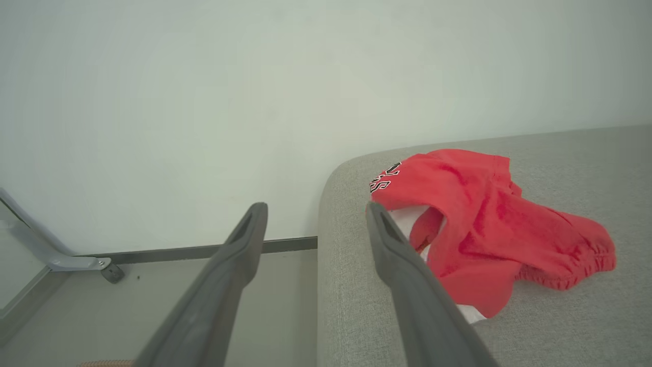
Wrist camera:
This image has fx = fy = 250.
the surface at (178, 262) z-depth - 29.9 inches.
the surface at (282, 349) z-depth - 20.8 inches.
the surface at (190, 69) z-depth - 17.3 inches.
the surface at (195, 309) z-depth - 2.5 inches.
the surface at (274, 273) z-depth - 27.0 inches.
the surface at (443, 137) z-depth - 19.8 inches.
